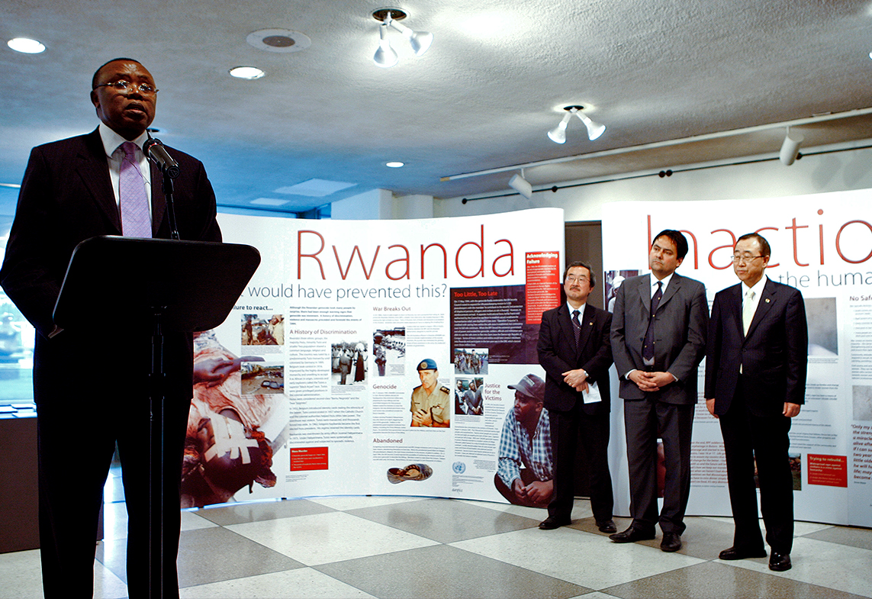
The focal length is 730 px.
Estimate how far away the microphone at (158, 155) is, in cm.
163.8
